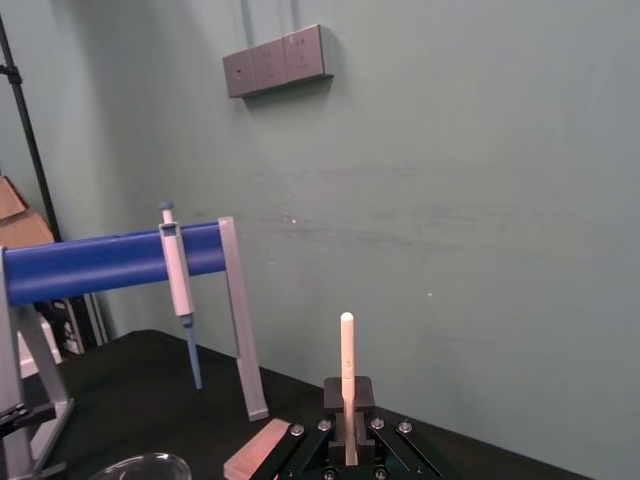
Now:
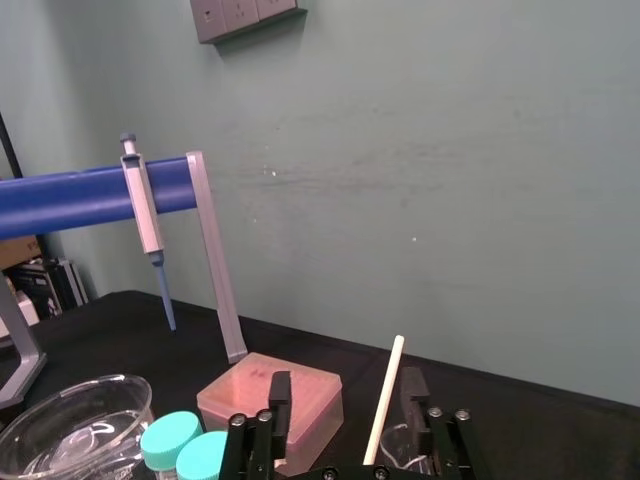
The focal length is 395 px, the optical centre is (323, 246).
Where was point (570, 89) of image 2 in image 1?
[584, 167]
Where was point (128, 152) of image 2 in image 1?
[166, 221]
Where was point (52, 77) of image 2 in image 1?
[86, 115]
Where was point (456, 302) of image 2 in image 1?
[469, 358]
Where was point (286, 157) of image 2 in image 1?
[307, 207]
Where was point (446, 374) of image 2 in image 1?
[461, 447]
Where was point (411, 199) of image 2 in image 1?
[427, 257]
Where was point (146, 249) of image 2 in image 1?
[178, 312]
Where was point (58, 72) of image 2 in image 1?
[92, 111]
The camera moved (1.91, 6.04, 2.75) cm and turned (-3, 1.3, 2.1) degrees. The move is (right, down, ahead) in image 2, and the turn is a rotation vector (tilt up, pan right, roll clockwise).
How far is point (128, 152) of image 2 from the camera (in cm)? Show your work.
In image 1: (166, 221)
Lens distortion: small
Corrected for the turn = (166, 221) rotated by (3, -1.3, -2.1) degrees = (154, 206)
Shift in y = 206 - 152 = 54 px
Pixels from centre = 206 - 246 = -40 px
Depth = (focal length × move down - pixels from centre × move ahead) / shift = (395 × 6.04 - (-40) × 2.75) / 54 = (2385.8 - (-110)) / 54 = 2495.8 / 54 = 46.2 cm
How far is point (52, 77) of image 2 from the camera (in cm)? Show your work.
In image 1: (86, 115)
Lens distortion: small
Corrected for the turn = (86, 115) rotated by (3, -1.3, -2.1) degrees = (64, 99)
Shift in y = 99 - 77 = 22 px
Pixels from centre = 99 - 246 = -147 px
Depth = (focal length × move down - pixels from centre × move ahead) / shift = (395 × 6.04 - (-147) × 2.75) / 22 = (2385.8 - (-404.25)) / 22 = 2790.05 / 22 = 126.8 cm
